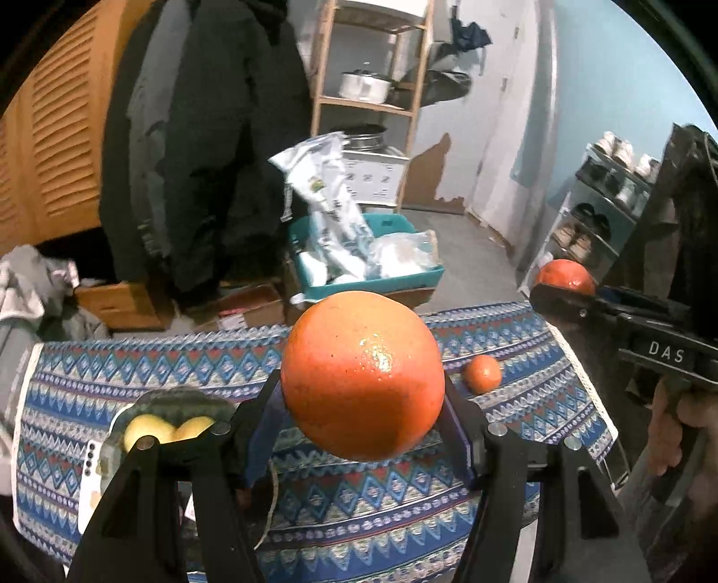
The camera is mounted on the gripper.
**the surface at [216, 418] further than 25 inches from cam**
no

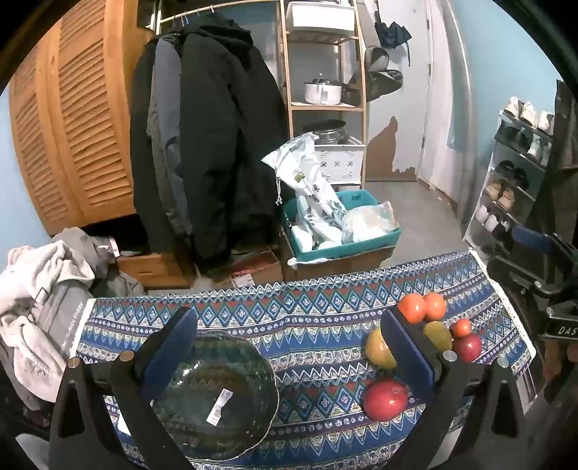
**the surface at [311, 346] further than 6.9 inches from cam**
yes

